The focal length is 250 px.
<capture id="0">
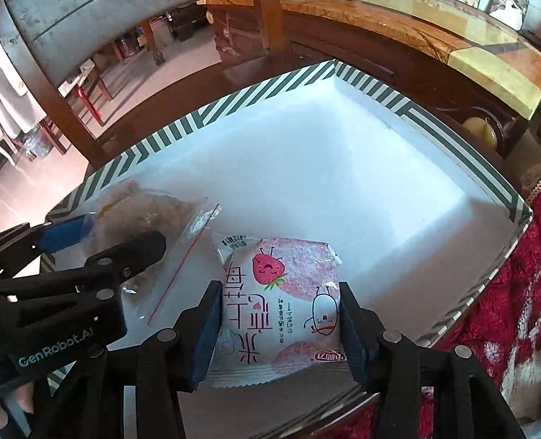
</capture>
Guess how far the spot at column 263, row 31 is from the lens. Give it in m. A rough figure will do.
About 0.29 metres
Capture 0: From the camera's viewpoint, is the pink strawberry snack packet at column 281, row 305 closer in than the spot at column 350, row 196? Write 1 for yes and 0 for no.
1
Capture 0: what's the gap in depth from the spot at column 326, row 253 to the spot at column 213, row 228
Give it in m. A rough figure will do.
About 0.05 metres
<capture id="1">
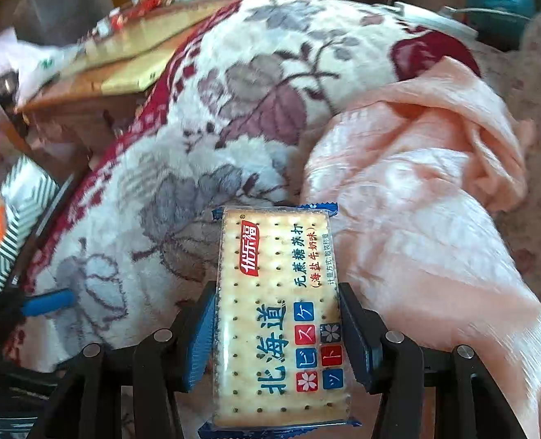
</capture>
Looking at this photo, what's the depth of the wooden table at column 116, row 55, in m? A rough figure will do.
About 0.59 metres
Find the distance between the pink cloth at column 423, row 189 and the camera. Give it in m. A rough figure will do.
About 0.15 metres
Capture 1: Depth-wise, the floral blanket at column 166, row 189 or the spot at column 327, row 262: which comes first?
The spot at column 327, row 262
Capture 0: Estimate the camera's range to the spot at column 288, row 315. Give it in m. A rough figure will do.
About 0.10 metres
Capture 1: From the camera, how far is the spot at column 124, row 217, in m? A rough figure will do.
About 0.25 metres
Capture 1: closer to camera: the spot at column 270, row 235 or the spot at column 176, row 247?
The spot at column 270, row 235
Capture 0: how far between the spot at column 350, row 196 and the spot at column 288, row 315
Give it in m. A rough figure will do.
About 0.10 metres
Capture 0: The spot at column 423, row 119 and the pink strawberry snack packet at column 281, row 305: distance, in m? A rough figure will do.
About 0.17 metres
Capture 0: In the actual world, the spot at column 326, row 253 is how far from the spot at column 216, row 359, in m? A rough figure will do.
About 0.07 metres
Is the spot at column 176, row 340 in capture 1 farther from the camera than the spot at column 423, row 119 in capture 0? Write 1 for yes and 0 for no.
0
